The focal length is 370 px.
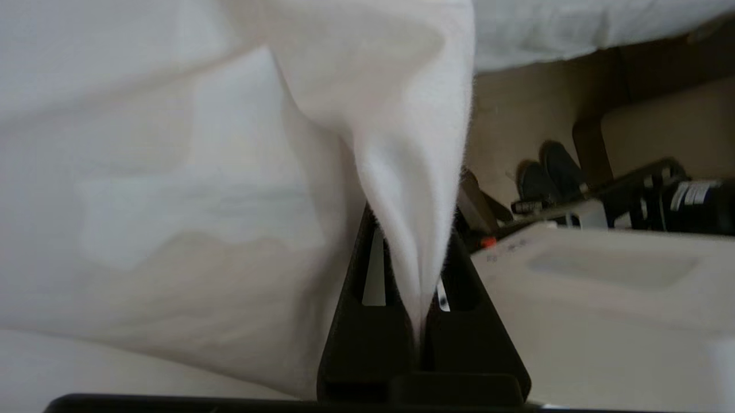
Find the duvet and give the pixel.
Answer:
(402,115)

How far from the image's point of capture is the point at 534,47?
0.610 metres
